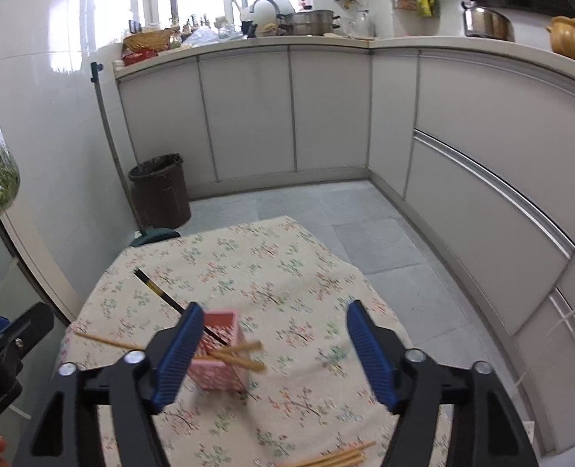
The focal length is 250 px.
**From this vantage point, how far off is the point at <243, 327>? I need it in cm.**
Around 38.9 centimeters

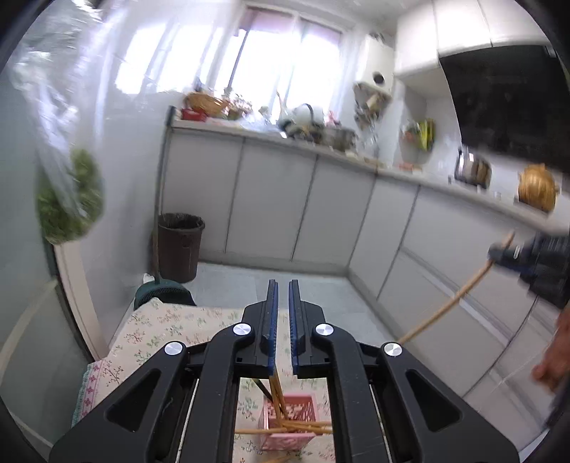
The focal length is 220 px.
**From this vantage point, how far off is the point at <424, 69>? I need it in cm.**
Around 95.6 centimeters

